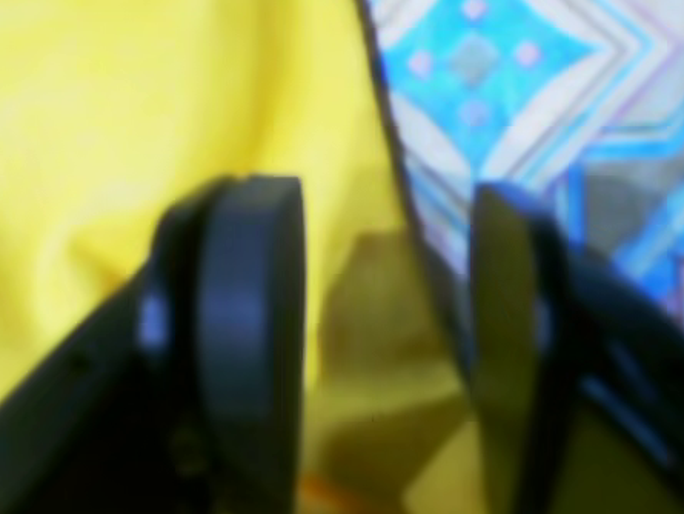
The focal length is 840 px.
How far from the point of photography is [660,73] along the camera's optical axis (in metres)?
0.138

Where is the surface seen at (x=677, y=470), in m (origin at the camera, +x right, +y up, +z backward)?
(0.027, -0.017, -0.067)

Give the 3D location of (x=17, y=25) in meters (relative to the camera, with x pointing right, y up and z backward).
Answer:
(-0.064, 0.046, -0.173)

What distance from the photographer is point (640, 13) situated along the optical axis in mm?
141

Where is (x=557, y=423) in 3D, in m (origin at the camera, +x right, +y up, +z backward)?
(0.022, -0.017, -0.086)

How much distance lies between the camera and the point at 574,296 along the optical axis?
87mm

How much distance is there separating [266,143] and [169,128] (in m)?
0.020

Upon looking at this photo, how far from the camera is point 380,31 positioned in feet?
0.499

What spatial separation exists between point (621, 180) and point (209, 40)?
80 millimetres

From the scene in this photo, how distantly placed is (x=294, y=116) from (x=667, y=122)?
0.209 ft

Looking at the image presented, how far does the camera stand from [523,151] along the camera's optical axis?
141 millimetres

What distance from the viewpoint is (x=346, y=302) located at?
5.60 inches

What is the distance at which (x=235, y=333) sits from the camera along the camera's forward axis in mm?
84

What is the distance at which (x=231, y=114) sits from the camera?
6.15 inches

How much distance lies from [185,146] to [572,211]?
7.1cm

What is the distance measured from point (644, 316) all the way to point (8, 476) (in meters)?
0.061

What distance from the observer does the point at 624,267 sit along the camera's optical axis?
5.22 inches
